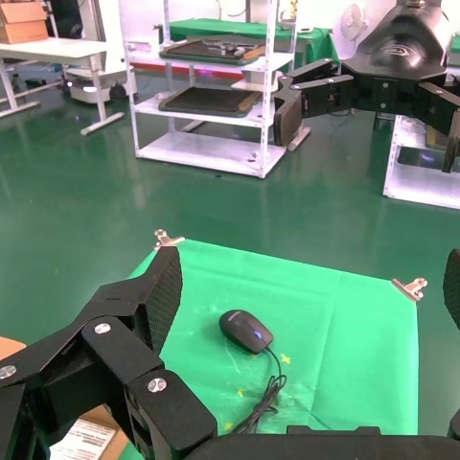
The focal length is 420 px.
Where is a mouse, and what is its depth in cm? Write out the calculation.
Position in the image: (245, 331)
Edge pixels: (223, 314), (266, 346)
Size in the image = √((266 - 223)² + (346 - 314)²) = 54 px
Real size ≈ 9.6 cm
Depth = focal length · real size / size in the image = 420 · 9.6 / 54 = 74.7 cm
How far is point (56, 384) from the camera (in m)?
0.096
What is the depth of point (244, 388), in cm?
65.6
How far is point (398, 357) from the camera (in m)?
0.726
